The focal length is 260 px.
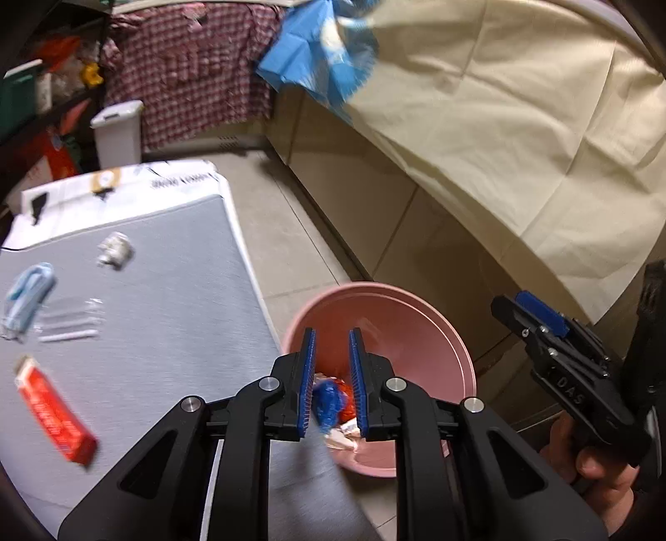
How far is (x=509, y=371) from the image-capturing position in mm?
619

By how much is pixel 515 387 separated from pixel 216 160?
4.963 ft

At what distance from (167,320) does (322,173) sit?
644 mm

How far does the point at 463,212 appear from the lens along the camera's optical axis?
30.0cm

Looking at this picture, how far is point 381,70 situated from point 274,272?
0.57 metres

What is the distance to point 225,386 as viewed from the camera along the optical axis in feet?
0.58

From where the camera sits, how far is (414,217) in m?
0.46

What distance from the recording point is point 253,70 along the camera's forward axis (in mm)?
817

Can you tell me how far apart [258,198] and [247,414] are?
0.95m

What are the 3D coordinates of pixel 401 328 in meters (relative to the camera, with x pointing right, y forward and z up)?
(0.106, 0.386, -0.090)

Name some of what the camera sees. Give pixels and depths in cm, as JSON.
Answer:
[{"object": "counter", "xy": [166, 300], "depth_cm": 21.2}]

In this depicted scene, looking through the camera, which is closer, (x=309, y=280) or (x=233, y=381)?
(x=233, y=381)

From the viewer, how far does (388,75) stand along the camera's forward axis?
14.09 inches

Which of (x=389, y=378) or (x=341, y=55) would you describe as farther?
(x=341, y=55)

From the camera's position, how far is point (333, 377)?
44.4 centimetres

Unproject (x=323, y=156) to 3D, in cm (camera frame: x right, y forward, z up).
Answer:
(-2.9, 70.7, 34.0)

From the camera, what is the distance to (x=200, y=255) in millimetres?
256

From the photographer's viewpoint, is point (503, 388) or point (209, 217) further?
point (503, 388)
